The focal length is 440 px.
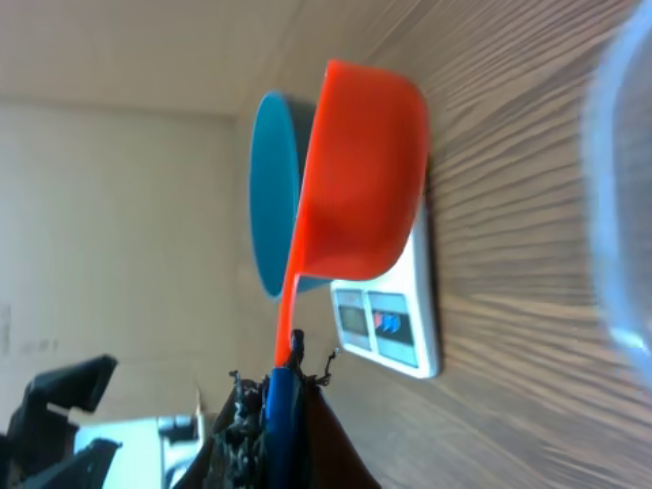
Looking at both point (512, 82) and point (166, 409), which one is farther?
point (166, 409)

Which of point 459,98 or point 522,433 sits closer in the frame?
point 522,433

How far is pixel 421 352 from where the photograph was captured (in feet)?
1.04

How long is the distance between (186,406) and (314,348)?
2.086ft

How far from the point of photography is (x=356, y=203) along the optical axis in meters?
0.11

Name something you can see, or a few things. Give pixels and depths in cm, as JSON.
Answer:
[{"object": "scoop", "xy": [356, 162], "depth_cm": 10.7}, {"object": "scale", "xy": [389, 319], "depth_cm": 35.0}, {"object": "bowl", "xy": [272, 190], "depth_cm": 43.7}]

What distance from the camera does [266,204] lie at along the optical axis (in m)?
0.44

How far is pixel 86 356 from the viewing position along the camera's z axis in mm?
964

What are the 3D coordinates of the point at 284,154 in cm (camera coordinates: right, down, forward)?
(-4.1, -8.7, 42.2)

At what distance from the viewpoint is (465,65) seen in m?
0.29

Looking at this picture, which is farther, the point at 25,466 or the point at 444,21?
the point at 25,466

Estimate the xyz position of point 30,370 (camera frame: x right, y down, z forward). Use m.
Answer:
(-0.650, 0.277, 0.915)

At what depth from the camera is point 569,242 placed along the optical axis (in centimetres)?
22.3

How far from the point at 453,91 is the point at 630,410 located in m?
0.21

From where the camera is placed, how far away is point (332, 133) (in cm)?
10.7

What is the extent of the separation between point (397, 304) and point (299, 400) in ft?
0.86

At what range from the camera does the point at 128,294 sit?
1.01 metres

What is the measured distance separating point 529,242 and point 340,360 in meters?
0.29
